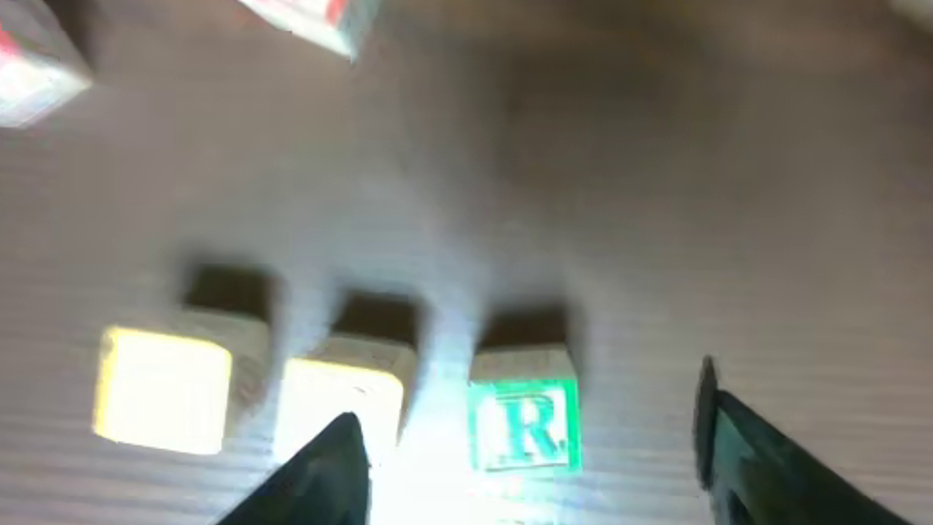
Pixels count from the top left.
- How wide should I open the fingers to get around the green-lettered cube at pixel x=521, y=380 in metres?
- 0.029 metres
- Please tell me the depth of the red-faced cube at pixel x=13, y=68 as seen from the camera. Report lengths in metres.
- 0.152 metres
